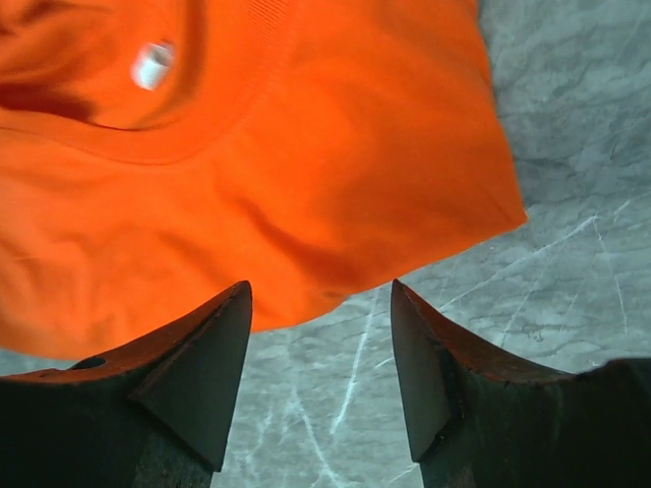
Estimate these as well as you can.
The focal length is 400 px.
Input: Please tell me the depth of pixel column 178, row 162 as seen from the camera. Use meters.
Output: 0.212 metres.
Input: How far away from the viewer does pixel column 205, row 280 sit in meters?
Output: 0.228 metres.
Input: Work out how far pixel column 323, row 383 is from pixel column 205, row 280. Use meters.
Output: 0.111 metres.
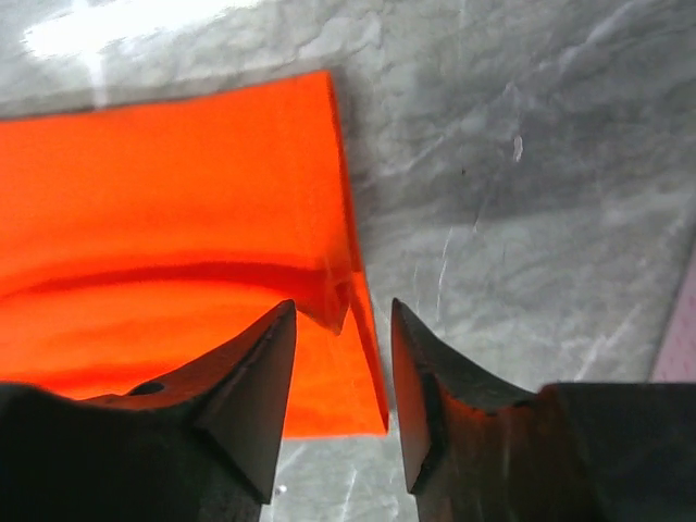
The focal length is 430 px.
Input: Please tell me the depth of pixel column 610, row 156 as seen from the camera. Use meters.
Output: 0.158 metres.
Input: How far away from the viewer does pixel column 163, row 317 sit in meters?
Output: 0.200 metres.
Input: Work out how far pixel column 159, row 136 is from pixel column 15, row 127. Use meters.
Output: 0.054 metres.
